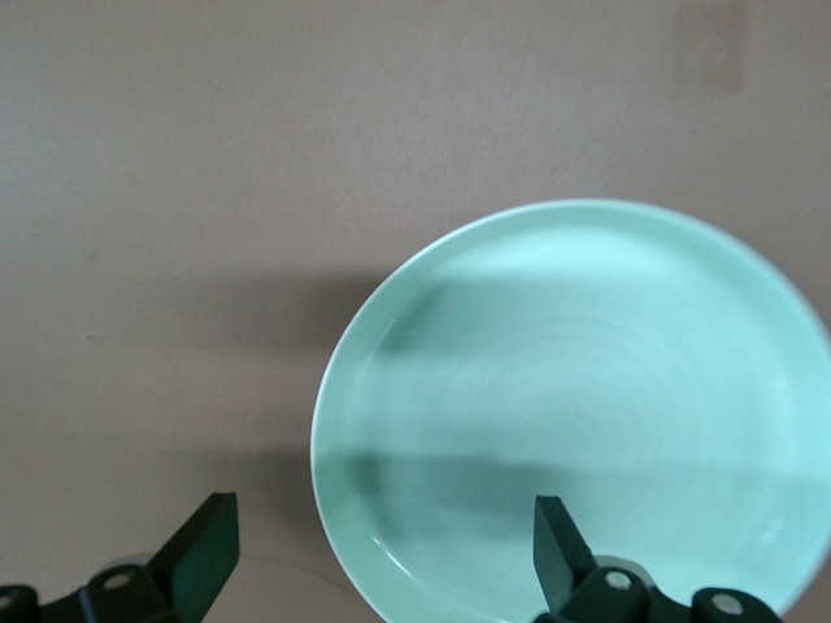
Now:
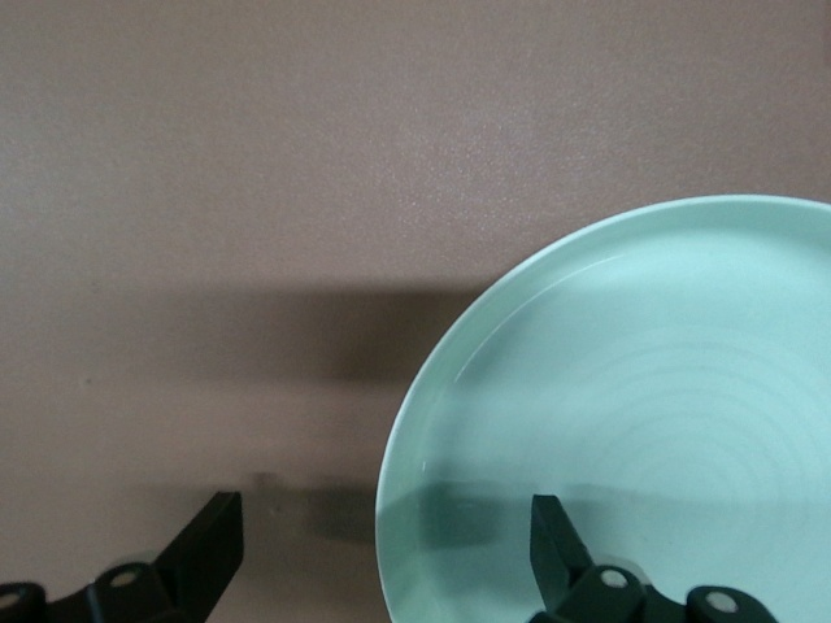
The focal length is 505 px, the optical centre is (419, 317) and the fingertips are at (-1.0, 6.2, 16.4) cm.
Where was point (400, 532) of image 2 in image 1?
[333, 479]
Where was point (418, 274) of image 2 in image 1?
[351, 258]
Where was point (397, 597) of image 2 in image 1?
[336, 530]
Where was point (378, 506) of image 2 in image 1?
[312, 457]
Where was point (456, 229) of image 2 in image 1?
[382, 220]
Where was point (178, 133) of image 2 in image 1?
[159, 137]
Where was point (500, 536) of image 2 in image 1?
[418, 485]
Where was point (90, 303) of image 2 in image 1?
[90, 274]
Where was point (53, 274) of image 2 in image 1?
[60, 250]
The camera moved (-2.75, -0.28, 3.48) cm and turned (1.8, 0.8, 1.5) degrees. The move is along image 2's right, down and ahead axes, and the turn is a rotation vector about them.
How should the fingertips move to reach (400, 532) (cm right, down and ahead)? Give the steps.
In image 1: (333, 479)
Lens distortion: small
Without the rotation = (333, 479) rotated by (-1.8, -0.8, -1.5) degrees = (329, 499)
Disparity in x = 329 − 400 = -71 px
Pixels from centre = 329 − 419 = -90 px
Depth = (focal length × move right − pixels from centre × move ahead) / disparity = (505 × (-2.75) − (-90) × 3.48) / (-71) = (-1388.75 − (-313.2)) / (-71) = -1075.55 / (-71) = 15.1 cm
Right of the camera = (x − centre x) × depth / focal length = (400 − 419) × 15.1 / 505 = -0.6 cm
Down from the camera = (y − centre y) × depth / focal length = (532 − 317) × 15.1 / 505 = 6.4 cm
From the fingertips = (right, down, depth) − fingertips = (-0.6, 6.4, 15.1) − (-1.0, 6.2, 16.4) = (0.4, 0.2, -1.3) cm
Between the fingers? yes
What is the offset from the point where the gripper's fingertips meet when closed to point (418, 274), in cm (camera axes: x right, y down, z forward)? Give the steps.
In image 1: (351, 258)
Lens distortion: small
Without the rotation = (351, 258) rotated by (-1.8, -0.8, -1.5) degrees = (343, 276)
Disparity in x = 343 − 418 = -75 px
Pixels from centre = 343 − 419 = -76 px
Depth = (focal length × move right − pixels from centre × move ahead) / disparity = (505 × (-2.75) − (-76) × 3.48) / (-75) = (-1388.75 − (-264.48)) / (-75) = -1124.27 / (-75) = 15.0 cm
Right of the camera = (x − centre x) × depth / focal length = (418 − 419) × 15.0 / 505 = 0.0 cm
Down from the camera = (y − centre y) × depth / focal length = (274 − 317) × 15.0 / 505 = -1.3 cm
From the fingertips = (right, down, depth) − fingertips = (0.0, -1.3, 15.0) − (-1.0, 6.2, 16.4) = (1.0, -7.5, -1.4) cm
Between the fingers? no
